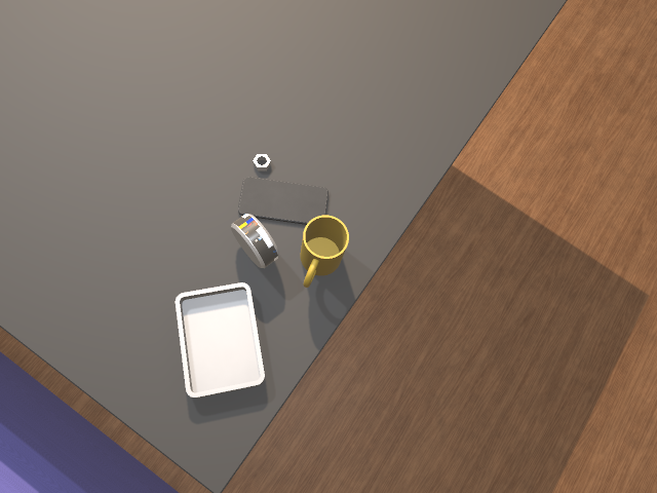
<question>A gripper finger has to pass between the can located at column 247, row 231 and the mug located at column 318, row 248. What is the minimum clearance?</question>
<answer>approx. 3.5 centimetres</answer>
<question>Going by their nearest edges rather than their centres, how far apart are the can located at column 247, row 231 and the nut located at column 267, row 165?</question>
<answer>approx. 10.2 centimetres</answer>
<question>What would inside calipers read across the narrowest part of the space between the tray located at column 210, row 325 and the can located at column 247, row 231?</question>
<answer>approx. 3.2 centimetres</answer>
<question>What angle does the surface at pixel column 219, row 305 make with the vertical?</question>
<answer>approx. 90 degrees</answer>
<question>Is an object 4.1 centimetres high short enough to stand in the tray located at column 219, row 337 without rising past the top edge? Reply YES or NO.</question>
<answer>NO</answer>
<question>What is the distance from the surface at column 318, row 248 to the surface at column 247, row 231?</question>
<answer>approx. 13.7 centimetres</answer>
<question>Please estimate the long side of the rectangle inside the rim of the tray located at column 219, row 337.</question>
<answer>approx. 14.3 centimetres</answer>
